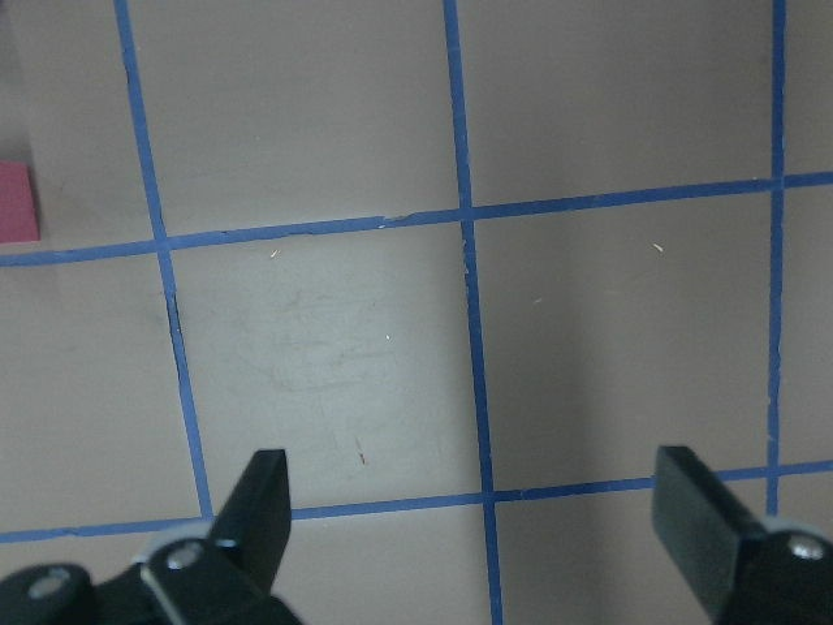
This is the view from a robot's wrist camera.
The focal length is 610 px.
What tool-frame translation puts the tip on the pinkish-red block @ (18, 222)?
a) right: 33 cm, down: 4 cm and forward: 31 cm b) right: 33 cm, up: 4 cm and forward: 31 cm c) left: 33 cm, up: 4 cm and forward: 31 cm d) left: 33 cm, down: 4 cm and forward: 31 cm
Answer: c
